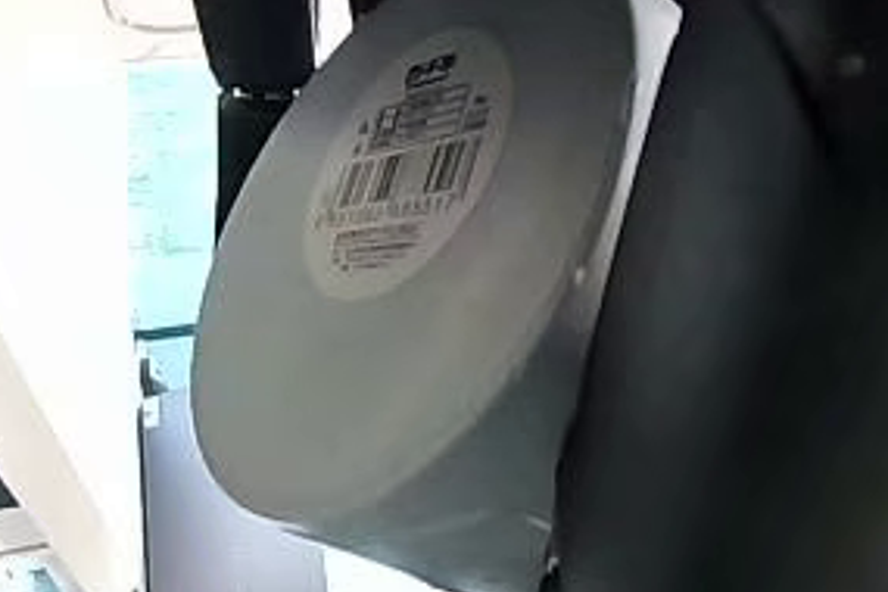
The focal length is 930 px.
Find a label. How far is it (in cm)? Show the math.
Location: (409, 166)
Edge pixels: (335, 296), (484, 36)
Apparent size = sqrt((484 - 335)^2 + (296 - 36)^2) = 300 px
Physical size: about 3.2 cm
Distance = focal length * physical size / apparent size = 930 * 3.2 / 300 = 9.9 cm
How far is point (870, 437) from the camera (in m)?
0.050
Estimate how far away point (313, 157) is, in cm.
11.4
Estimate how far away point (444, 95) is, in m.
0.100
